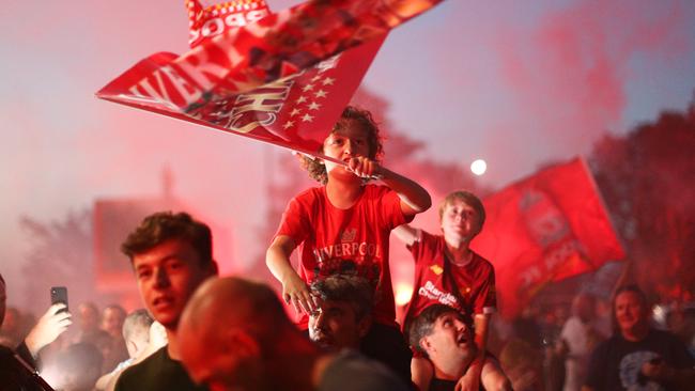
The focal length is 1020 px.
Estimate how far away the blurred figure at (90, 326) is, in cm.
792.2
